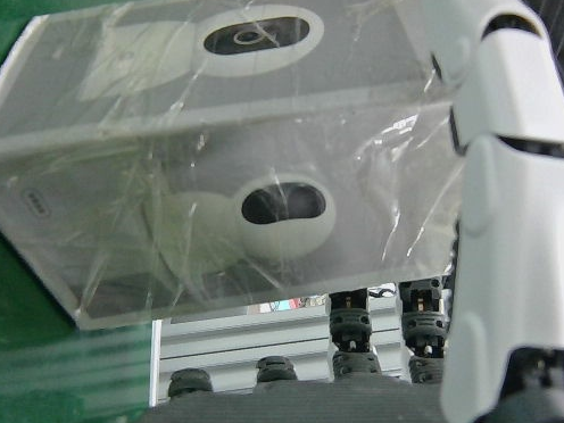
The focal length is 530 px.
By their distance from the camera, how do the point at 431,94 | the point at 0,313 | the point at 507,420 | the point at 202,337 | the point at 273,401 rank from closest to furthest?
the point at 507,420
the point at 273,401
the point at 431,94
the point at 0,313
the point at 202,337

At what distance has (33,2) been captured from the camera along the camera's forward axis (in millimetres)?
205

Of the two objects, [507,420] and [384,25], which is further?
[384,25]

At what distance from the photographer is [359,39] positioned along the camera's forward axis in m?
0.154

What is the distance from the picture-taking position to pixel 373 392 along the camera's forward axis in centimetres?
9.5

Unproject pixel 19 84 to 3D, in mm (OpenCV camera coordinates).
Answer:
(-76, -37, 157)

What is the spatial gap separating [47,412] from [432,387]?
0.425ft

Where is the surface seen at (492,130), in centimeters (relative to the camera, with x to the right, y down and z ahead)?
(3.3, -1.3, 8.2)

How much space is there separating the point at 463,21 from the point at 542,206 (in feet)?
0.134

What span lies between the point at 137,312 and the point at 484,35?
0.462 feet

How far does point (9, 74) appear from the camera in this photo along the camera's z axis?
16.2 centimetres

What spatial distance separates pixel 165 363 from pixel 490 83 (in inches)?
15.87

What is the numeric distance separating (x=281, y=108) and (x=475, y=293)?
0.073m

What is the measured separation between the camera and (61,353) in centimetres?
18.7

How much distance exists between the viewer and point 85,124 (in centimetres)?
13.7

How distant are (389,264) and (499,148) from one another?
3.99 inches

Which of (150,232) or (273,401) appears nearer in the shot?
(273,401)

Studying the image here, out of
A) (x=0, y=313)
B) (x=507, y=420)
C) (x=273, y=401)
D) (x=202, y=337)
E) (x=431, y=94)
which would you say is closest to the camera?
(x=507, y=420)

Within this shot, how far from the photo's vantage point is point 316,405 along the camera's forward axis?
0.300 feet

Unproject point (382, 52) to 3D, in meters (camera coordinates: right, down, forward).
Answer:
(0.027, -0.043, 0.145)

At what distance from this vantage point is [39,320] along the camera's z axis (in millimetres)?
174

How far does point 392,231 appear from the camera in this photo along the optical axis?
164mm
